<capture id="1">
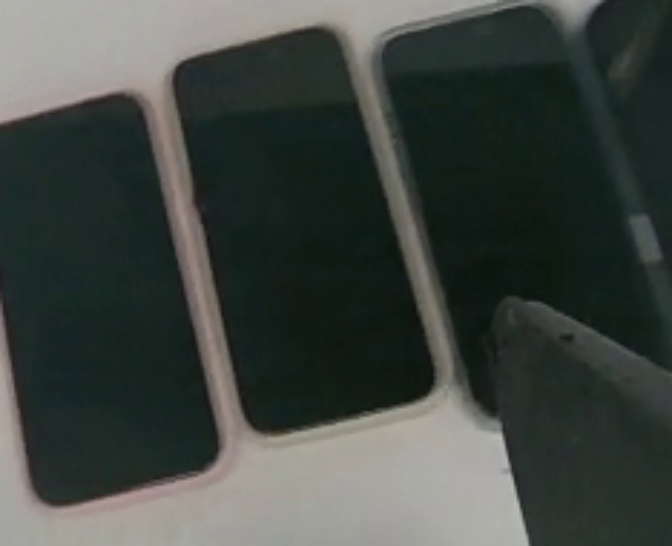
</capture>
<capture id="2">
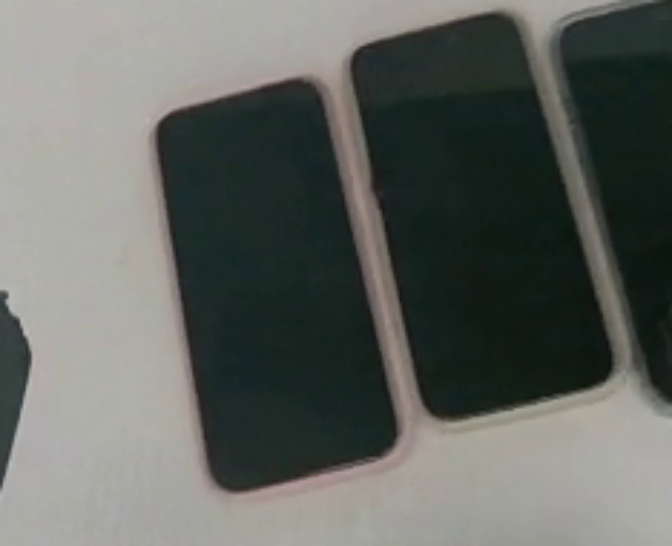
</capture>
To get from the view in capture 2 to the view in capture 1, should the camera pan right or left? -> right
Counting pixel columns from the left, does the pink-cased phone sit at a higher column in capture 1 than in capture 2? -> no
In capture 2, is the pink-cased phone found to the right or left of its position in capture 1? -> right
